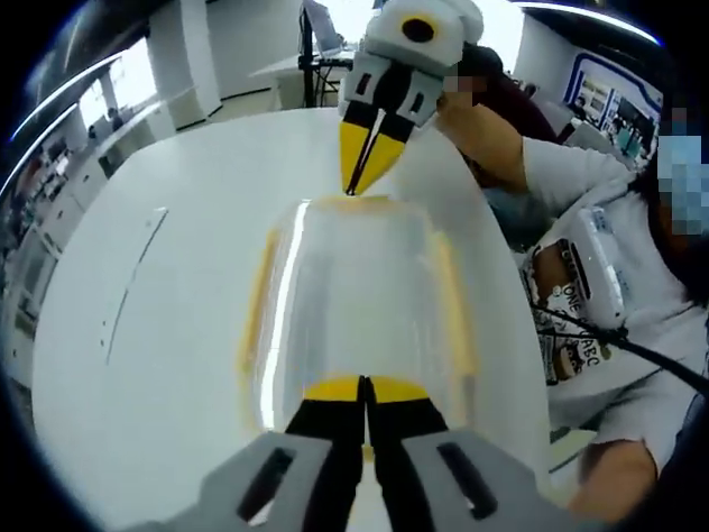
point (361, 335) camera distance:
21.7 cm
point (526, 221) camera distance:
66.5 cm
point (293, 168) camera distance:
37.6 cm
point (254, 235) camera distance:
29.0 cm
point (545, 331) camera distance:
24.9 cm
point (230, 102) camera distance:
324.4 cm
